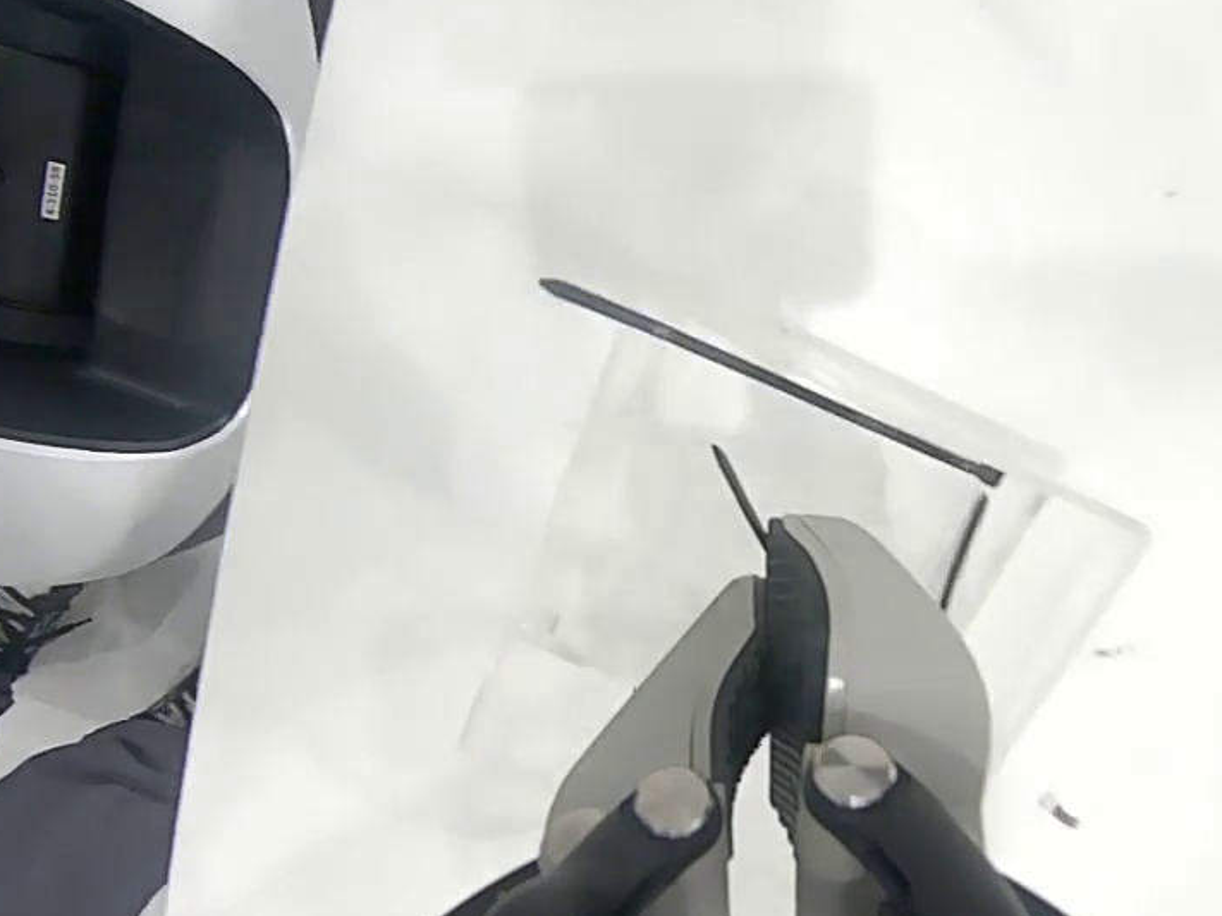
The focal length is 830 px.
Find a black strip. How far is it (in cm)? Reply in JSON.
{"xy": [569, 291], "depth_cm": 16.9}
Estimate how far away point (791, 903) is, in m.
0.21
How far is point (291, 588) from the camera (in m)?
0.19
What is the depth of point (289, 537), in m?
0.19
